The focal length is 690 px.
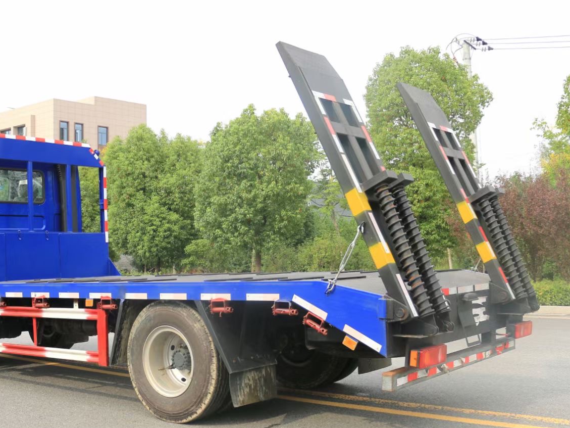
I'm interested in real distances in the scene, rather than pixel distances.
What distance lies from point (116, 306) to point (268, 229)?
60.1 feet

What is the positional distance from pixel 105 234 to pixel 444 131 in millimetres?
5037

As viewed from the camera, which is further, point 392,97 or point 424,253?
point 392,97

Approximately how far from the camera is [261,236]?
24.7 m

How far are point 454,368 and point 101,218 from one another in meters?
5.80

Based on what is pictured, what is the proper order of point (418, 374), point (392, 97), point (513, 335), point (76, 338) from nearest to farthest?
point (418, 374)
point (513, 335)
point (76, 338)
point (392, 97)

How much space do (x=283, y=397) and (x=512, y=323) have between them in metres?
2.26

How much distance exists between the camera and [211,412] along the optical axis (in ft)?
18.5

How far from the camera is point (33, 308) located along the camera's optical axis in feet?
23.2

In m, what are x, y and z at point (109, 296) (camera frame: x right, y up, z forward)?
(-1.62, -0.76, 6.23)

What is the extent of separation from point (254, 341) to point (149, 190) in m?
25.2

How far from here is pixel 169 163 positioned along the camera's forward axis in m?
30.9

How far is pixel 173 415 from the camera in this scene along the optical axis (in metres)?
5.74

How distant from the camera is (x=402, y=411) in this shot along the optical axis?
6220 millimetres

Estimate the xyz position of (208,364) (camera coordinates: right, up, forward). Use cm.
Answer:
(-61, -120, 547)

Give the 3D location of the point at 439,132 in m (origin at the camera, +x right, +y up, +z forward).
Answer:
(1.50, 0.80, 6.92)

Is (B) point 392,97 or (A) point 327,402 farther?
(B) point 392,97

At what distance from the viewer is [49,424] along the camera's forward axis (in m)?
5.83

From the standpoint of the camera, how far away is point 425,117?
6749 millimetres

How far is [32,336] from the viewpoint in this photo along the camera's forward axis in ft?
24.2

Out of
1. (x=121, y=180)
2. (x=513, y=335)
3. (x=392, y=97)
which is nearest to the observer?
(x=513, y=335)

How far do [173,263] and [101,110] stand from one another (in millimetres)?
35804

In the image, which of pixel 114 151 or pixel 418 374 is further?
pixel 114 151
